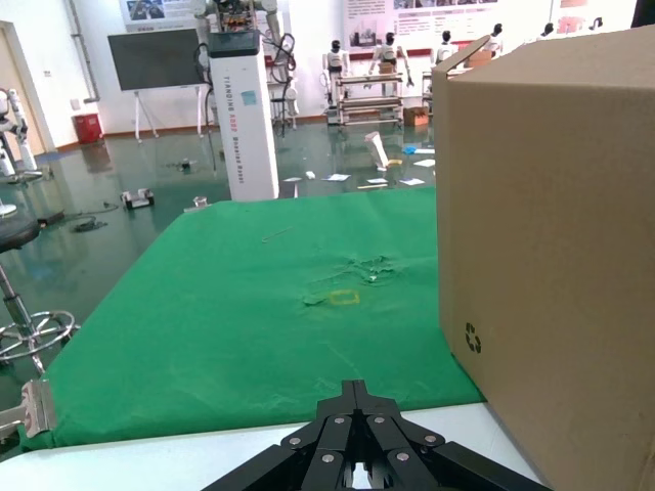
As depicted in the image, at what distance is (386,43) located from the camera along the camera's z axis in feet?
17.816

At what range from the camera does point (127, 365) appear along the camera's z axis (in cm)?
40.4

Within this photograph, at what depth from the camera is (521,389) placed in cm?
26.2

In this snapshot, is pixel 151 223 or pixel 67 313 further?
pixel 151 223

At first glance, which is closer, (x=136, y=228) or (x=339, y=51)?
(x=136, y=228)

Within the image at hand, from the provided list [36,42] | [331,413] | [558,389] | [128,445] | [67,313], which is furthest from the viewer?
[36,42]

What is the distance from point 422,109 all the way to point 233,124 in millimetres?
3799

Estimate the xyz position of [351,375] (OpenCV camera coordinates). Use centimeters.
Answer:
(2.5, 12.2, 37.0)

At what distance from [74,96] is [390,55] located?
4541 millimetres

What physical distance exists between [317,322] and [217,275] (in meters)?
0.192

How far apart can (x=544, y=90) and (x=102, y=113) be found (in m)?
7.151

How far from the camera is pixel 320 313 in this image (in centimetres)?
46.8

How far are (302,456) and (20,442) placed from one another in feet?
1.086

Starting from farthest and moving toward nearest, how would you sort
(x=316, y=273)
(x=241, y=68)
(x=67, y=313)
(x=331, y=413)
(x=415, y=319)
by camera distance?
(x=241, y=68) → (x=67, y=313) → (x=316, y=273) → (x=415, y=319) → (x=331, y=413)

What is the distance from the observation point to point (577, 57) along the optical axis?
212mm

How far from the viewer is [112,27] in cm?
554.6

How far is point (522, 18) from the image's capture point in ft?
17.675

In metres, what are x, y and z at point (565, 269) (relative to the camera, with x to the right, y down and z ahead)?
(0.123, 0.013, 0.204)

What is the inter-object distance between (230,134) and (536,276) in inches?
97.46

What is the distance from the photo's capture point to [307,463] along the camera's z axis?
0.113 metres

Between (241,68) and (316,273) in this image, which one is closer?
(316,273)

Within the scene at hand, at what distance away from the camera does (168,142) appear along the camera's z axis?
593.0 cm

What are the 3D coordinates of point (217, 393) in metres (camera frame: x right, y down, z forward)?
(-0.097, 0.135, 0.362)
